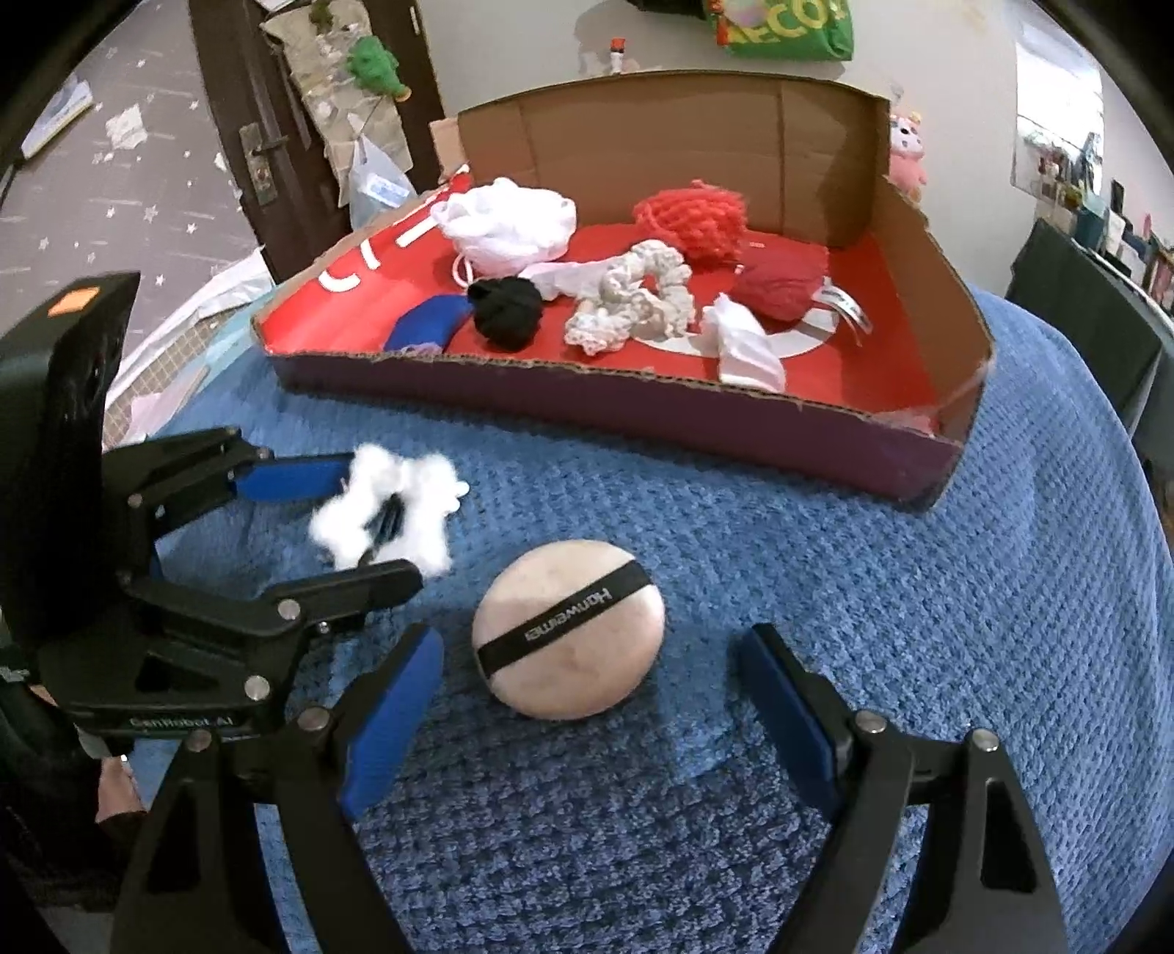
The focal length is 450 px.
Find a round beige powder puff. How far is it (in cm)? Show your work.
Pixel: (569, 630)
Endpoints: (490, 688), (645, 574)
Size in pixels = sqrt((645 - 490)^2 + (688 - 574)^2) = 192 px
True size: about 5.3 cm
Distance = focal length * true size / size in pixels = 450 * 5.3 / 192 = 12.4 cm
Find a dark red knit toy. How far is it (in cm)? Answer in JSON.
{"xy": [698, 220], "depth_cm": 21.9}
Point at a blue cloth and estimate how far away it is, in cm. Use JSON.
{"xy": [556, 820], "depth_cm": 9.4}
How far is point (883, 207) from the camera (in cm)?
19.1
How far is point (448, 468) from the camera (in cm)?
16.0
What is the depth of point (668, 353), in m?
0.198
